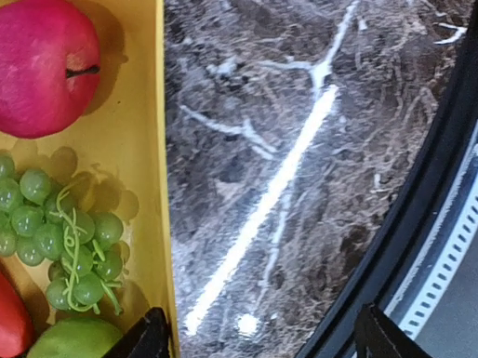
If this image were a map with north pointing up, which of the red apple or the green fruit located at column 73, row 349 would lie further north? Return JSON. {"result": "the red apple"}
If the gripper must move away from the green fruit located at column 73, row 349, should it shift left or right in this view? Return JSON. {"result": "right"}
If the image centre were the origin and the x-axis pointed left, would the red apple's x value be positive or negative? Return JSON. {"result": "positive"}
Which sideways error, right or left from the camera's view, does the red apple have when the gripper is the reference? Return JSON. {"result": "left"}
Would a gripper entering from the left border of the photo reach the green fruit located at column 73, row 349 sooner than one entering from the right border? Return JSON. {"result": "yes"}
